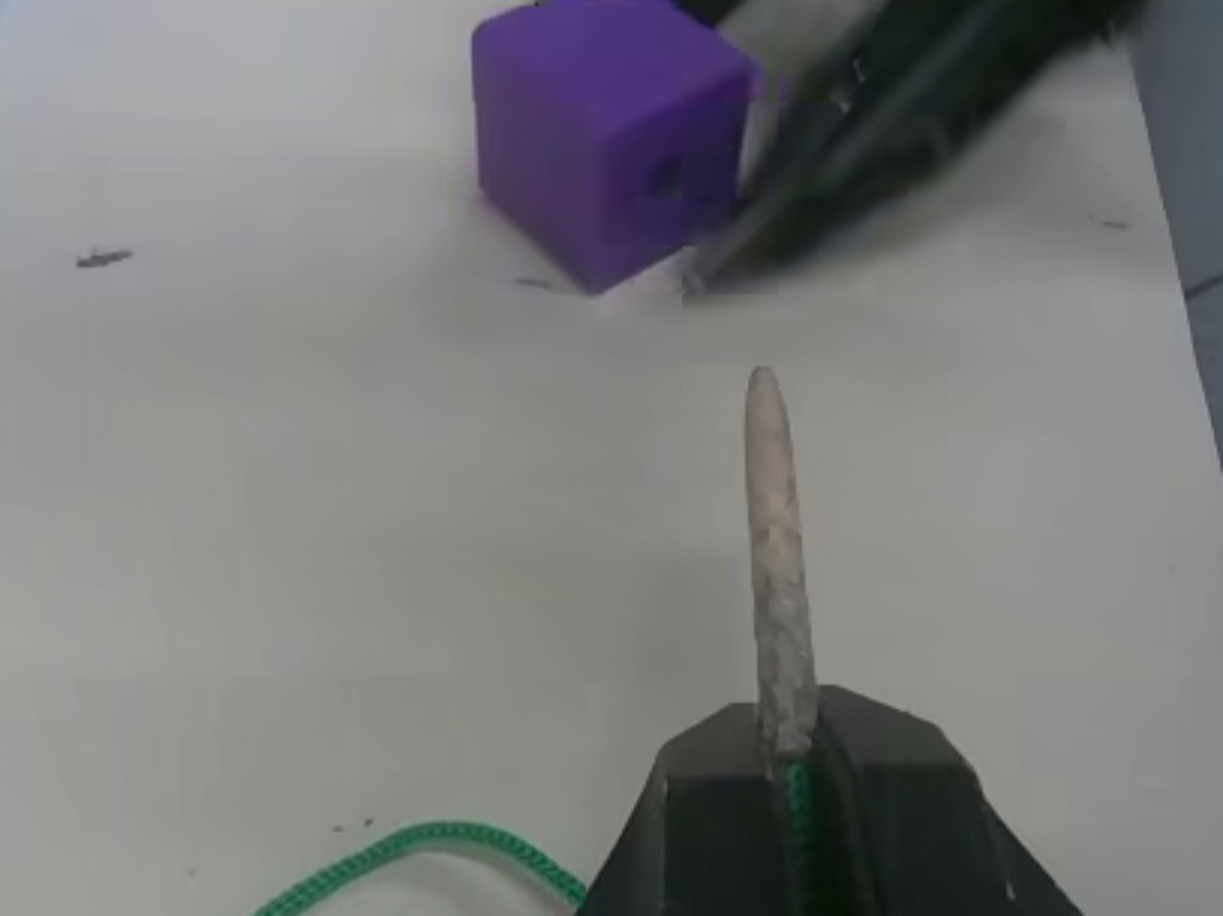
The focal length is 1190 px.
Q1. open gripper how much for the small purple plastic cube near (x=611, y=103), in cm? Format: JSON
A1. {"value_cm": 4.3}

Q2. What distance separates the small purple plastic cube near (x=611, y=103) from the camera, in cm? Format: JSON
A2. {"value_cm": 16.0}

